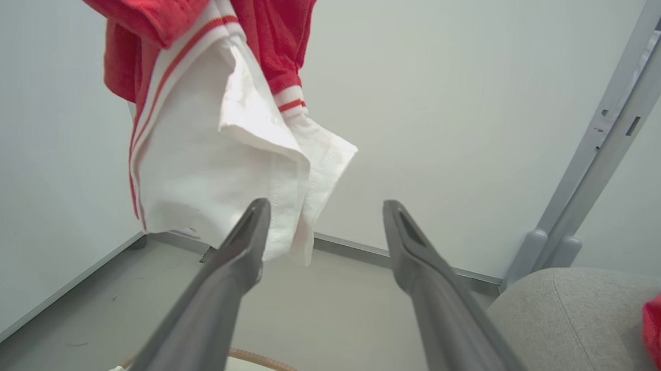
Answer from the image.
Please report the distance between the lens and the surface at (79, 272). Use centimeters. 57.5
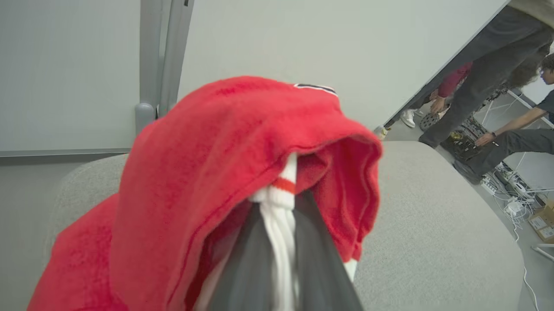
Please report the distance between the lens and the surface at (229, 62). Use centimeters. 48.9
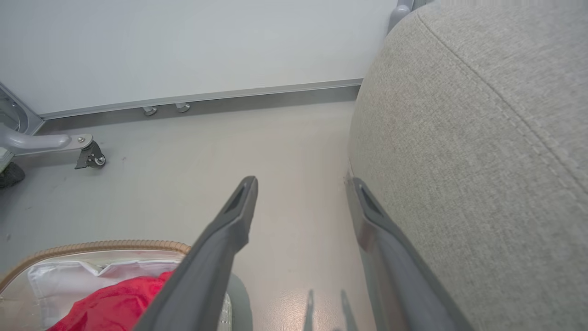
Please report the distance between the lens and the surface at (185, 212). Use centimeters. 46.3
